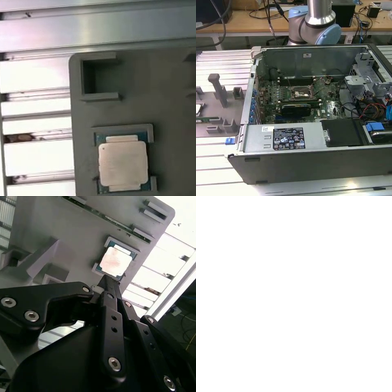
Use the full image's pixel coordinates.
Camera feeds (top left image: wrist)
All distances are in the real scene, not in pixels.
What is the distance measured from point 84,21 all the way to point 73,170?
144 millimetres

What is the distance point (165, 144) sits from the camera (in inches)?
11.07

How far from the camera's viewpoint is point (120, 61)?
0.949 feet

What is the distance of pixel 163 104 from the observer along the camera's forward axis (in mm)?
282

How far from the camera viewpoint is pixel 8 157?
30.6cm

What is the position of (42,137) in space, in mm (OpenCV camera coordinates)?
(-52, 38, 304)

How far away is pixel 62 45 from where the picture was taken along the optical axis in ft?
0.996

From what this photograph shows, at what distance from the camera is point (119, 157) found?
10.69 inches

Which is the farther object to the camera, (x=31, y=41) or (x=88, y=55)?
(x=31, y=41)

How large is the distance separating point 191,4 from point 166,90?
90 mm

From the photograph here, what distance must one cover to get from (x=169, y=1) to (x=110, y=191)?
0.622 ft

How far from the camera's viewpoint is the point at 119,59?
28.9cm

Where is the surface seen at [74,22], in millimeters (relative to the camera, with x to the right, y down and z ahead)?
(-22, -73, 303)

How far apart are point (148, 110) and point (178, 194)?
8.4cm

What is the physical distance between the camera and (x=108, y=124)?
0.945 feet

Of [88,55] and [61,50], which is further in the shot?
[61,50]

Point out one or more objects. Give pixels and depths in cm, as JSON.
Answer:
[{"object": "cpu", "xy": [123, 165], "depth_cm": 27.1}]
